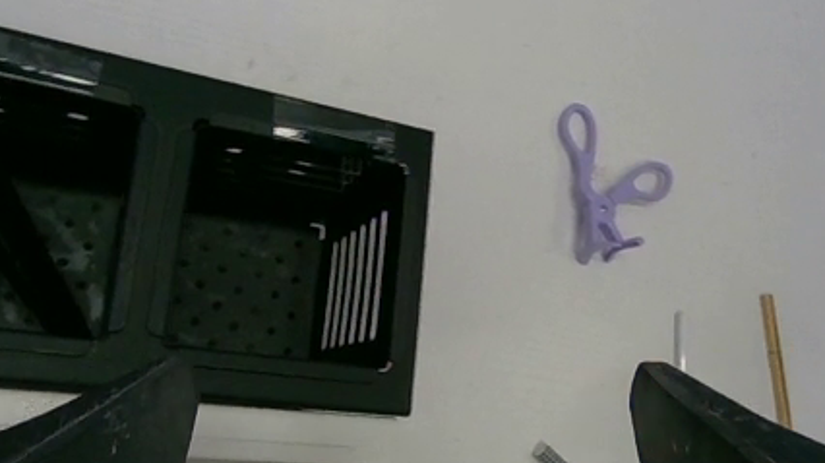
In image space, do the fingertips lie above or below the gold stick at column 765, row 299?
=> below
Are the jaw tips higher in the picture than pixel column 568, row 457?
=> yes
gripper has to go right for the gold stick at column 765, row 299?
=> yes
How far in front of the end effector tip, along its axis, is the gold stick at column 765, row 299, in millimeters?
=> 240 mm
